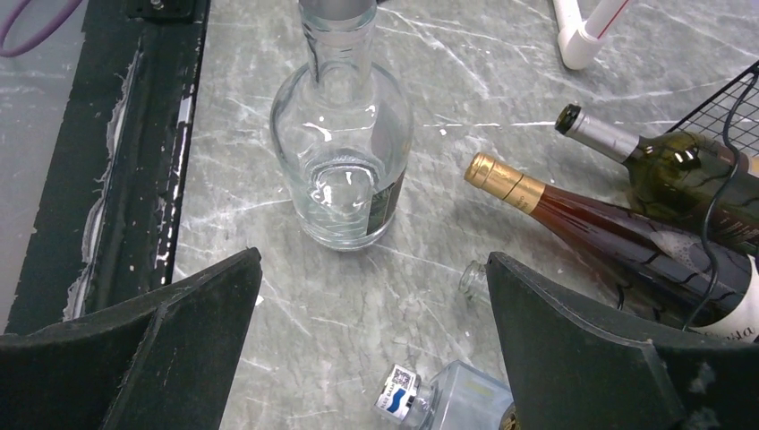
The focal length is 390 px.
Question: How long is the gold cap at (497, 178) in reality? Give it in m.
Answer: About 0.063 m.

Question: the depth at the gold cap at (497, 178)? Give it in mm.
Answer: About 321 mm.

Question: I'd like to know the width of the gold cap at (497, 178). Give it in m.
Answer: About 0.027 m.

